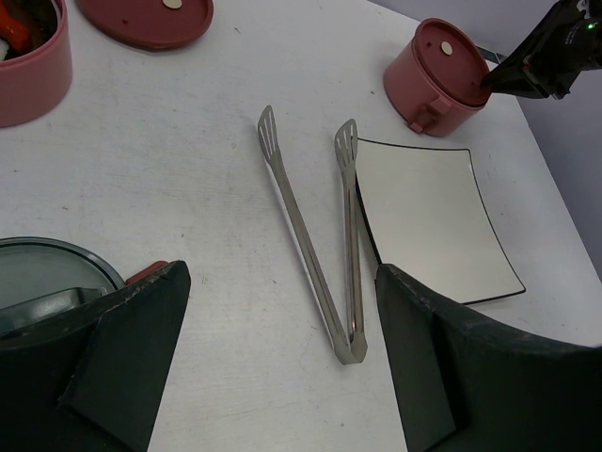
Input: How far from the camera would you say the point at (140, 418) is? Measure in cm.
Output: The camera is 10.6 cm from the point at (140, 418).
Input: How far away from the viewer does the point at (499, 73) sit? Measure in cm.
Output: Its depth is about 50.9 cm.
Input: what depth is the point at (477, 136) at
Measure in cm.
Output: About 61.5 cm.
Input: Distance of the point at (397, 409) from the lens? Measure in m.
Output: Roughly 0.354 m.
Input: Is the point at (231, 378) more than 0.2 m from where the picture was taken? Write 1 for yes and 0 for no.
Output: 1
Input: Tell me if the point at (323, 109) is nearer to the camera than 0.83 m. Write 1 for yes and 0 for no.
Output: 1
